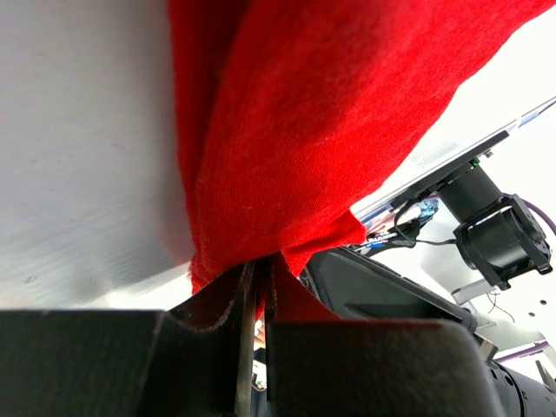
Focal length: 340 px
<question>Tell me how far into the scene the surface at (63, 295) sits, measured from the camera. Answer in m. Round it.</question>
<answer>I'd say 0.09 metres.</answer>
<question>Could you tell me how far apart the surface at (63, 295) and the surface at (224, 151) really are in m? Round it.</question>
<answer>Approximately 0.06 metres.</answer>
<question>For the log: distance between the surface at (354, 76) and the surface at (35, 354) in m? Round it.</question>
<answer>Straight line: 0.07 metres.</answer>
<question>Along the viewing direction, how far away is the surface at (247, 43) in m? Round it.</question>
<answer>0.05 metres from the camera.</answer>
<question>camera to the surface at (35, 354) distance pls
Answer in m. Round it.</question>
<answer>About 0.03 metres.</answer>
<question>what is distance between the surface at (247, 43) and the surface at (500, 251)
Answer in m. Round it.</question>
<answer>Roughly 0.44 metres in a straight line.</answer>
